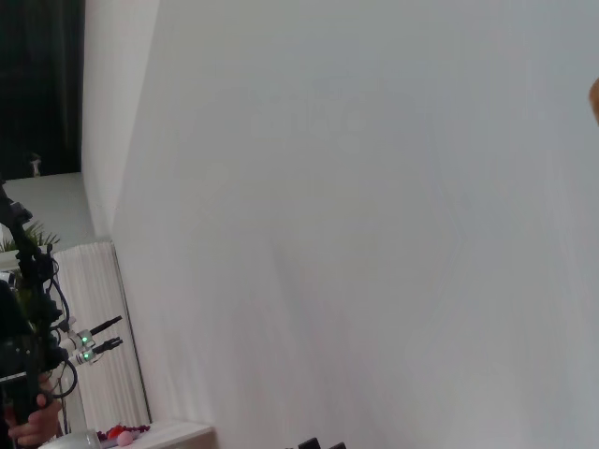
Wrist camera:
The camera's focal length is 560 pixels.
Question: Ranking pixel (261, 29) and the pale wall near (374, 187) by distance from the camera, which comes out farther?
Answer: pixel (261, 29)

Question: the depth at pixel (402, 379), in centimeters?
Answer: ~86.1cm

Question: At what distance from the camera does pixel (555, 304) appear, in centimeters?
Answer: ~58.7cm

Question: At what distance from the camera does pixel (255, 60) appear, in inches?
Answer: ~45.7in

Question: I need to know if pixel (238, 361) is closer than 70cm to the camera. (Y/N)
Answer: N

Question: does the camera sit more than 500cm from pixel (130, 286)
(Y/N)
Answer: N

